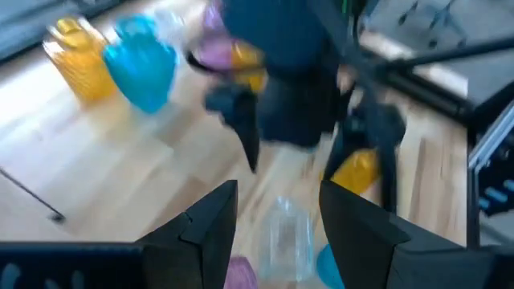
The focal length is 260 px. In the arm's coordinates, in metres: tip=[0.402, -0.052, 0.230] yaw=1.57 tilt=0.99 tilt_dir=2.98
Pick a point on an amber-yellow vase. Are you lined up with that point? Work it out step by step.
Amber-yellow vase: at (74, 43)
Going straight down, the gripper lands at: (221, 281)
Offset right in the picture ≈ -0.211 m
Offset up in the picture ≈ 0.238 m
Picture right, in the arm's axes = (cos(yaw), sin(yaw)) = (cos(1.57), sin(1.57)) = (0.001, 1.000)
Picture up, in the arm's axes = (-sin(yaw), cos(yaw)) = (-1.000, 0.001)
Move = offset right × picture right + offset up × picture up = -0.211 × (0.001, 1.000) + 0.238 × (-1.000, 0.001) = (-0.238, -0.211) m
Target = tip + move = (0.402, -0.052) + (-0.238, -0.211) = (0.164, -0.263) m
Length of the move = √((-0.238)² + (-0.211)²) = 0.318 m
Lined up (within 0.02 m)? 0.318 ≥ 0.02, so no
